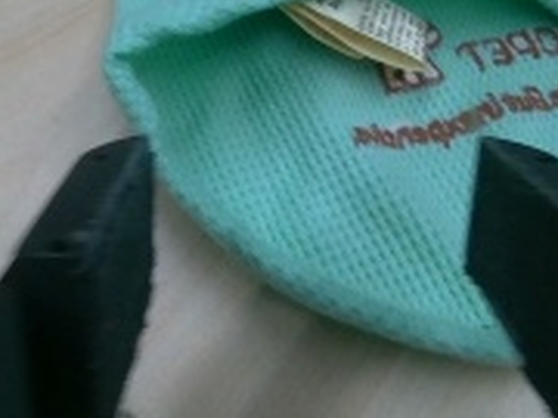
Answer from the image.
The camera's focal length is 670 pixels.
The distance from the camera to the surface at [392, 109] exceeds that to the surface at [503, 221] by 7.2 cm.
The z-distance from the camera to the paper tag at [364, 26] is 15.9 cm.
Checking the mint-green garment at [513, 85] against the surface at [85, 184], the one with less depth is the surface at [85, 184].
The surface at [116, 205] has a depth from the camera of 8.0 cm.
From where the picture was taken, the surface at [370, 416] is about 13.4 cm away.
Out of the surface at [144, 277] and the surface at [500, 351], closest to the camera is the surface at [144, 277].
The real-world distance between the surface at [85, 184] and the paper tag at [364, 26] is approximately 9.6 cm.
